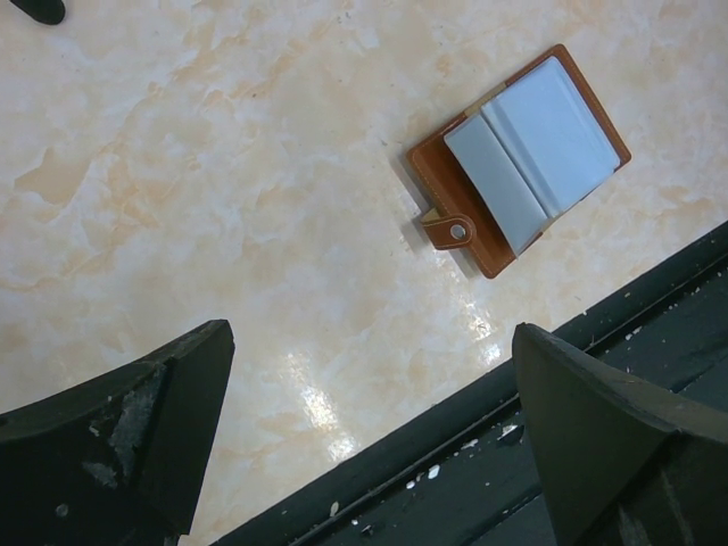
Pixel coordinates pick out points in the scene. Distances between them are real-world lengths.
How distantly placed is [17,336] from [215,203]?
13.7 cm

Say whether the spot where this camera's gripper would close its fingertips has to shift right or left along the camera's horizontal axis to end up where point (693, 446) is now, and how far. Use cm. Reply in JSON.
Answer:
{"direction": "right", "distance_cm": 4.3}

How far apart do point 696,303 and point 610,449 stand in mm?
378

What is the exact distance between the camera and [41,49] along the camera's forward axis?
0.288m

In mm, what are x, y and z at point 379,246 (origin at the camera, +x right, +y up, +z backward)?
(10, 18, -334)

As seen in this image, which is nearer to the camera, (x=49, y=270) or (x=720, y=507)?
(x=720, y=507)

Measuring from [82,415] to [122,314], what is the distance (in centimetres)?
24.3

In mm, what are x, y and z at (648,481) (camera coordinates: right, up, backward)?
(44, -32, -75)

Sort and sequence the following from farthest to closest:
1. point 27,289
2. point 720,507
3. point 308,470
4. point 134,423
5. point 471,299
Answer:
point 471,299 → point 308,470 → point 27,289 → point 134,423 → point 720,507

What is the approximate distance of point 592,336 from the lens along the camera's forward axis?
1.234 ft

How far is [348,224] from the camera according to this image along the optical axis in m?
0.329

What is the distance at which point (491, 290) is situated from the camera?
13.89 inches

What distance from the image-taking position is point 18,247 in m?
0.285

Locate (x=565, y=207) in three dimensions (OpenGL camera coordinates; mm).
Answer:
(146, 47, -354)

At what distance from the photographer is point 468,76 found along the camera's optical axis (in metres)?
0.348

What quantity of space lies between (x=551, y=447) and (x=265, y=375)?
229 mm

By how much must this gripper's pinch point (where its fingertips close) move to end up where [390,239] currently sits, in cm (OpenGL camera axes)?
(1.7, 4.2, -18.6)

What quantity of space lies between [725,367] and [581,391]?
389 mm

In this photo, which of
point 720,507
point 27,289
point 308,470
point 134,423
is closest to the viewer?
point 720,507

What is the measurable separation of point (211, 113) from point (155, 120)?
0.110 ft

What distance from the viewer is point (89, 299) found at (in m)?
0.294

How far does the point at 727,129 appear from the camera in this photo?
401 mm

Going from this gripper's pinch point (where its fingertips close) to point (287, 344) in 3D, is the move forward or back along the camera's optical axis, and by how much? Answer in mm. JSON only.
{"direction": "forward", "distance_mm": 171}

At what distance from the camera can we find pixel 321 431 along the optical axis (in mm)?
325

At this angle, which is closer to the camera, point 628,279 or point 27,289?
point 27,289

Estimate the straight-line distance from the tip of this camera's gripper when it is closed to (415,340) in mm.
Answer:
196

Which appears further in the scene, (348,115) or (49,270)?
(348,115)
